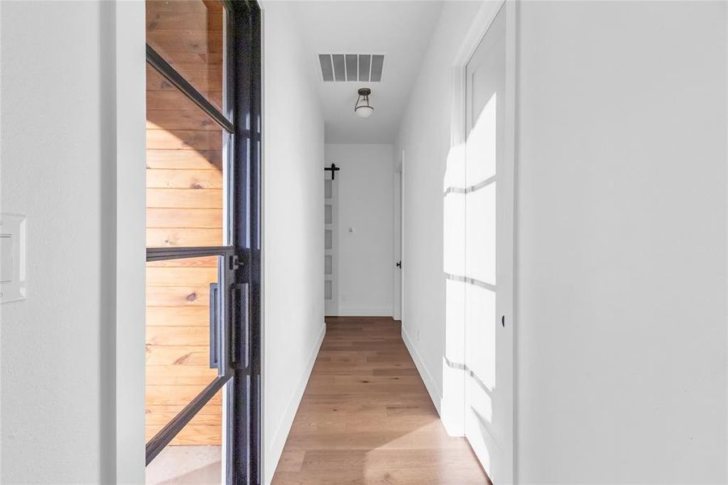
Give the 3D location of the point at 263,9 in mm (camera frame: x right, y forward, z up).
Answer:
(-442, 1677, 1028)

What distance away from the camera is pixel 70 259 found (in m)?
0.55

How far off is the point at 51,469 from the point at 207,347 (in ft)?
2.59

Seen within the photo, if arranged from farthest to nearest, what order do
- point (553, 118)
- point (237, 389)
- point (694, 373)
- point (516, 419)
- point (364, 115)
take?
point (364, 115) → point (237, 389) → point (516, 419) → point (553, 118) → point (694, 373)

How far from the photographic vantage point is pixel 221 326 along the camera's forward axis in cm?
142

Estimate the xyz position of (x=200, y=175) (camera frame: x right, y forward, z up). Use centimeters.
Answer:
(-53, 124, 22)

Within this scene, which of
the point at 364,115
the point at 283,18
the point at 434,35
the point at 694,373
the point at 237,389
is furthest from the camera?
the point at 364,115

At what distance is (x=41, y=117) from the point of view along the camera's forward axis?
1.65 feet

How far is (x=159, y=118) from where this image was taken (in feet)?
3.21

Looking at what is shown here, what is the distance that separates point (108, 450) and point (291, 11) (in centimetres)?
247

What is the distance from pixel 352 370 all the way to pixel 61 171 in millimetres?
2982

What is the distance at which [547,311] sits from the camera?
108 cm

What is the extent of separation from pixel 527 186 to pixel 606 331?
521 millimetres

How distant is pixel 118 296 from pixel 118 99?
0.32 m

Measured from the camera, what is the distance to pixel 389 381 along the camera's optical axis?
301 centimetres

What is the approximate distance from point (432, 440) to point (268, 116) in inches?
75.0

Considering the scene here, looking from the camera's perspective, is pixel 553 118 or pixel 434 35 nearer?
pixel 553 118

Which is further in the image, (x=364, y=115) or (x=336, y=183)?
(x=336, y=183)

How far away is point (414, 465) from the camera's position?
1.89 meters

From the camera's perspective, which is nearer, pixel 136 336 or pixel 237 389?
pixel 136 336

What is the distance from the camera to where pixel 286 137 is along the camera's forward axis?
2225 millimetres

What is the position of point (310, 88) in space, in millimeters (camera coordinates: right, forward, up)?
(-460, 3277, 1327)

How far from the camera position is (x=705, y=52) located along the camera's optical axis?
61 centimetres
